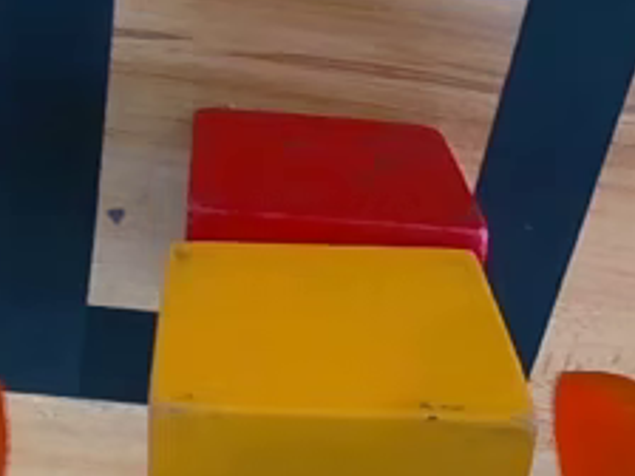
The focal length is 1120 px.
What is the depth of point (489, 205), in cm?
18.7
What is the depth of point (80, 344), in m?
0.20
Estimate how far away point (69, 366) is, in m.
0.20
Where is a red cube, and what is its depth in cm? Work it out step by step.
Pixel: (330, 182)
Edge pixels: (192, 172), (472, 194)
Size in pixels = sqrt((472 - 192)^2 + (194 - 172)^2) = 281 px
True size ≈ 3.9 cm
Depth = focal length * true size / size in pixels = 1120 * 3.9 / 281 = 15.5 cm
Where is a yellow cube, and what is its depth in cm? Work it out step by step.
Pixel: (335, 457)
Edge pixels: (151, 461), (528, 461)
Size in pixels = 528 - 151 = 377 px
True size ≈ 4.0 cm
Depth = focal length * true size / size in pixels = 1120 * 4.0 / 377 = 11.9 cm
